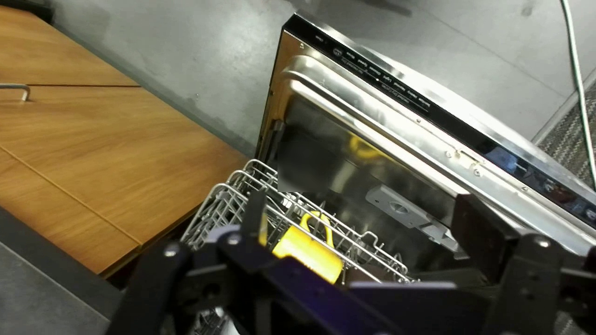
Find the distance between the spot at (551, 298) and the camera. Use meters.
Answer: 0.083 m.
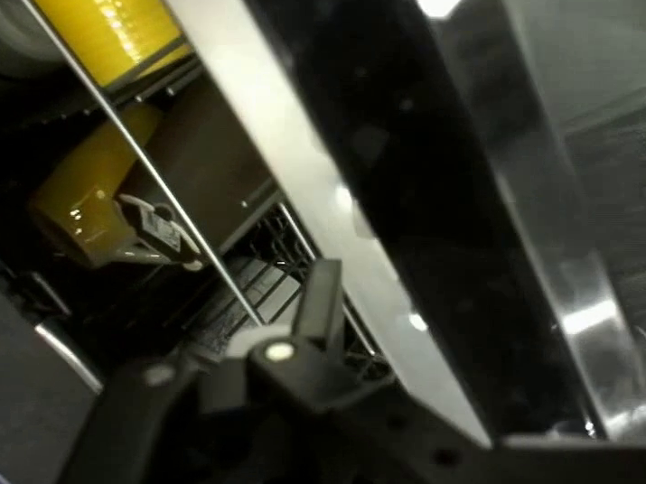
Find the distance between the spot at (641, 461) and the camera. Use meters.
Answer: 0.088 m.
